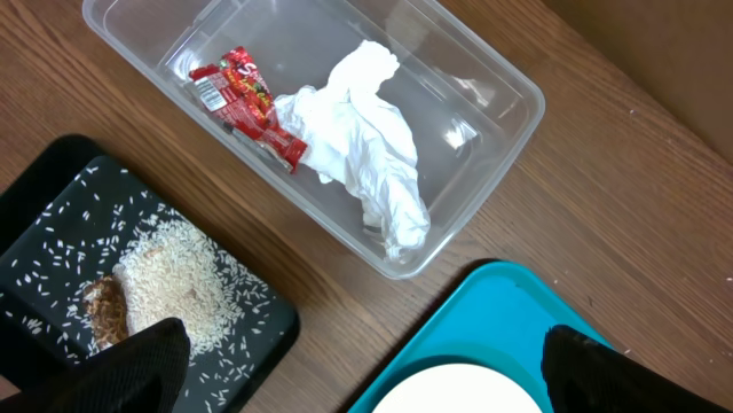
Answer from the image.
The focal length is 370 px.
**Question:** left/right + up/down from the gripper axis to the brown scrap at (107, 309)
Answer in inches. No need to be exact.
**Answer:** Left 9 in; down 6 in.

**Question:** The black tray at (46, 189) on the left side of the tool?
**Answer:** Yes.

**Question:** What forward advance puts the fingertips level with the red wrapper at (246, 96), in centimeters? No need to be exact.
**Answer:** Approx. 29 cm.

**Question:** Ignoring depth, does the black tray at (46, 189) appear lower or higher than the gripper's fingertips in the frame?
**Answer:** Higher.

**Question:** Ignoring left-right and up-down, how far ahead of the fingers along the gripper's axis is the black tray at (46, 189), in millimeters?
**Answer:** Approx. 244 mm.

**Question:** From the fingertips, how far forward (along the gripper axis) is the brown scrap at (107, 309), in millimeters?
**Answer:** Approx. 180 mm.

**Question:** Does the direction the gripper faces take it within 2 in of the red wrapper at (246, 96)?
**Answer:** No.

